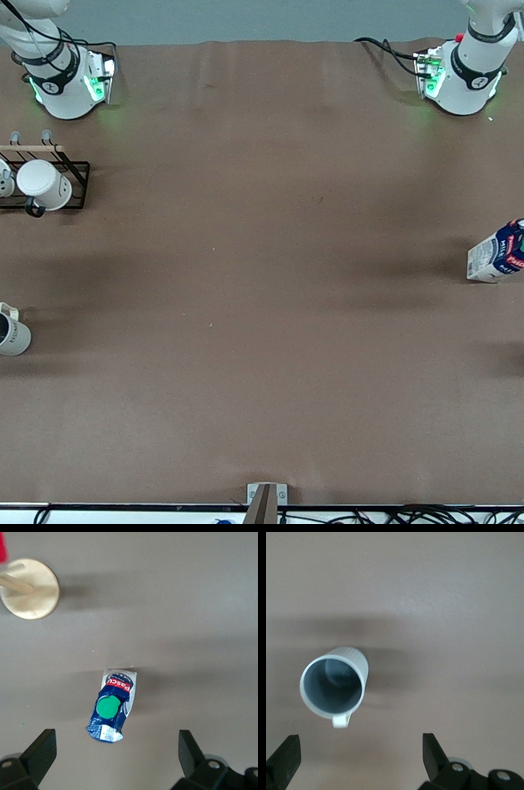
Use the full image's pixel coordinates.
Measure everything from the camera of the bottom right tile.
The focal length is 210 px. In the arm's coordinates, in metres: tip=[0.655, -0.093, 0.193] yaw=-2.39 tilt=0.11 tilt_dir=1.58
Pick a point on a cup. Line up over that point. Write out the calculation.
Cup: at (333, 687)
Going straight down, the gripper lands at: (376, 673)
Offset right in the picture ≈ -0.075 m
Offset up in the picture ≈ -0.023 m
Picture right, in the arm's axes = (cos(yaw), sin(yaw)) = (cos(-2.39), sin(-2.39)) = (-0.731, -0.683)
Picture up, in the arm's axes = (-sin(yaw), cos(yaw)) = (0.683, -0.731)
Move = offset right · picture right + offset up · picture up = -0.075 · (-0.731, -0.683) + (-0.023) · (0.683, -0.731) = (0.039, 0.068) m
Goal = tip + move = (0.655, -0.093) + (0.039, 0.068) = (0.694, -0.025) m
Distance to move = √(0.039² + 0.068²) = 0.078 m
Lined up to begin with (within 0.02 m)? 0.078 ≥ 0.02, so no
